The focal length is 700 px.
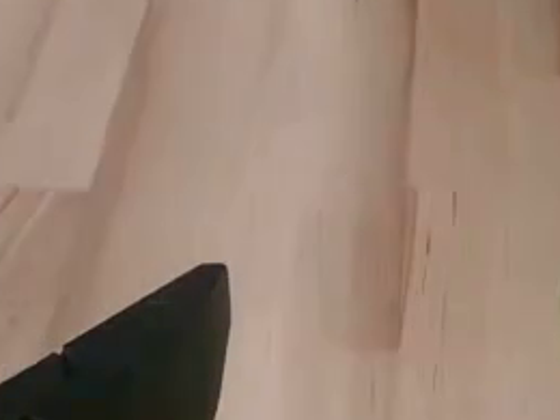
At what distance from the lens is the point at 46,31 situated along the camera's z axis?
36.1 centimetres

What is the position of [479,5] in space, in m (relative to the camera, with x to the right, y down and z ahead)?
(0.101, -0.104, 0.341)

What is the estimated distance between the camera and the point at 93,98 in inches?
13.34

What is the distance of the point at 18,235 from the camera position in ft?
1.016

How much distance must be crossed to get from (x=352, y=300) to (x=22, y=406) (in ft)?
0.730

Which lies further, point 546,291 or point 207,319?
point 546,291

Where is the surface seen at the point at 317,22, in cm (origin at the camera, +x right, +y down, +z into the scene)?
(1.9, -9.4, 34.6)

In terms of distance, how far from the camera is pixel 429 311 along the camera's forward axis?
275 mm

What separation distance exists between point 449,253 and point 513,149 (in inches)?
2.32

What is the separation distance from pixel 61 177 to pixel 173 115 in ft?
0.186

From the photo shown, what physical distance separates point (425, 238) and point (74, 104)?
17.6cm

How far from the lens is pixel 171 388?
3.24 inches

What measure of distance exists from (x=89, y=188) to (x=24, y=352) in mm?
73

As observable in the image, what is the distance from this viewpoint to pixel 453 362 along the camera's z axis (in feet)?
0.871

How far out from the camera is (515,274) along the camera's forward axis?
0.278 m

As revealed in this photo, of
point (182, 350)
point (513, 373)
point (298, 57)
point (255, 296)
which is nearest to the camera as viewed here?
point (182, 350)

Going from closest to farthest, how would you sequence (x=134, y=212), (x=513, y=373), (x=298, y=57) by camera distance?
(x=513, y=373) → (x=134, y=212) → (x=298, y=57)

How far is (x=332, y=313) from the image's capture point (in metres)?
0.279

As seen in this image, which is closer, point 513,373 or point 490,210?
point 513,373

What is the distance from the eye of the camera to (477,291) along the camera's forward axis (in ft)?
0.908

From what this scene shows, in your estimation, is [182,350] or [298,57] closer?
[182,350]

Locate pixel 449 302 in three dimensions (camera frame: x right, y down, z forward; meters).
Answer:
(0.068, 0.037, 0.276)

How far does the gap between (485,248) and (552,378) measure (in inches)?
2.22
